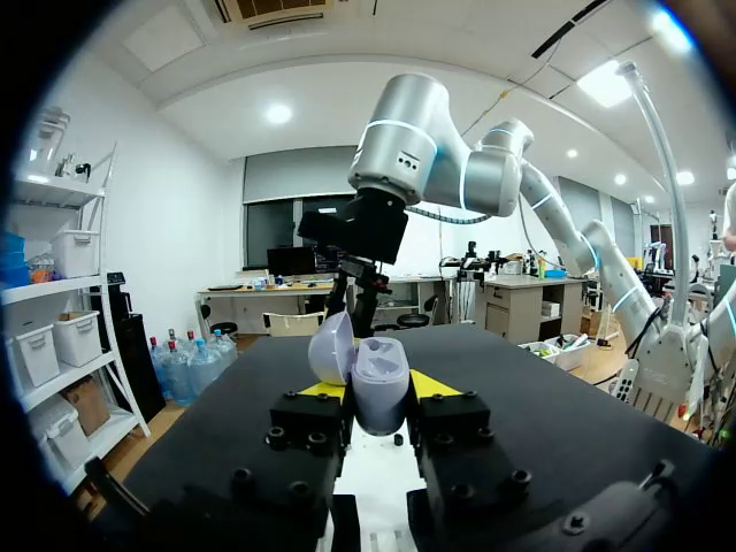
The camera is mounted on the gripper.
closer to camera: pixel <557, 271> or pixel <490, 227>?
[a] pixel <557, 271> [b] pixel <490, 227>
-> a
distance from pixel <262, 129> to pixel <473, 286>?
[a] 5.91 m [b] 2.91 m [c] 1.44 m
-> b
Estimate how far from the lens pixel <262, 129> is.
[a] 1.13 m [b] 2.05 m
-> b
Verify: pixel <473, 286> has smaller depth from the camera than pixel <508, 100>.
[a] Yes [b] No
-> b
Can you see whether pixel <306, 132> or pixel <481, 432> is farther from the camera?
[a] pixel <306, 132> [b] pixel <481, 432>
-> a
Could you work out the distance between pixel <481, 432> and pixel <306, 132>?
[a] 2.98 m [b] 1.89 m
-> a
